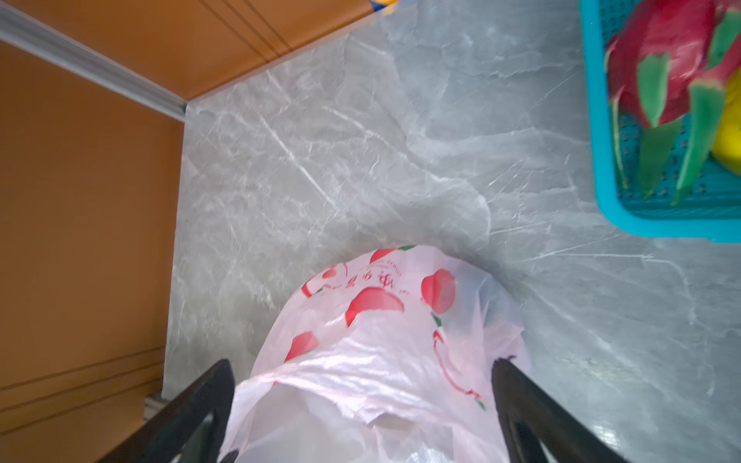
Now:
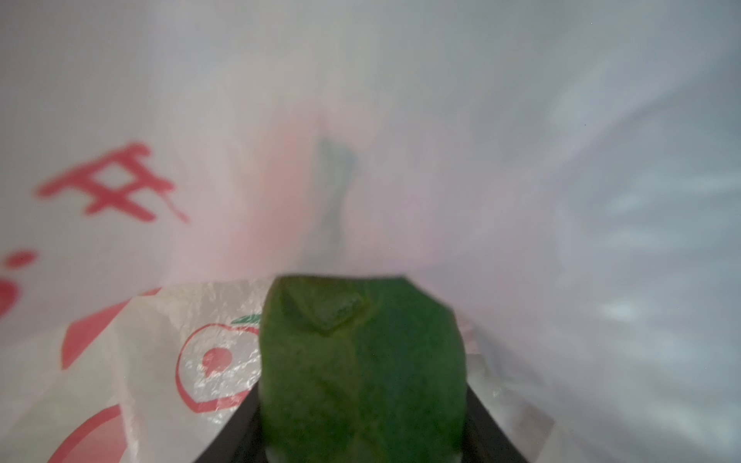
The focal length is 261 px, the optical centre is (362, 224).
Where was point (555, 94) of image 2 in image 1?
[512, 237]
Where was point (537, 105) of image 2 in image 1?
[504, 238]
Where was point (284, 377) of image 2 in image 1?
moved
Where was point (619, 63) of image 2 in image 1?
[536, 233]
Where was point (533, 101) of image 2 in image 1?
[503, 236]
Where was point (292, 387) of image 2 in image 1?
moved
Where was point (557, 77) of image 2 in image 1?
[514, 230]
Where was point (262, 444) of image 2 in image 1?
on the gripper
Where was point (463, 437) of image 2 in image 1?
on the gripper
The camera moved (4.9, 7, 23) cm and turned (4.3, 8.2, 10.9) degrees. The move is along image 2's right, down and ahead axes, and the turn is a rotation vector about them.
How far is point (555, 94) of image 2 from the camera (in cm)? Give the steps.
Same point in image 1: (512, 237)
Lens distortion: small, but non-square pixels can throw off triangulation
Depth by eye ≈ 13.0 cm
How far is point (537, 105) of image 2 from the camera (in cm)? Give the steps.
Same point in image 1: (504, 238)
Lens distortion: small
With the camera's turn undone = (504, 238) rotated by (-4.3, -8.2, -10.9) degrees = (461, 234)
Shift in y = 234 − 105 = 129 px
Pixels from centre = 234 − 224 = 10 px
Depth = (focal length × move down − pixels from centre × move ahead) / shift = (261 × 7 − 10 × 23) / 129 = (1827 − 230) / 129 = 1597 / 129 = 12.4 cm
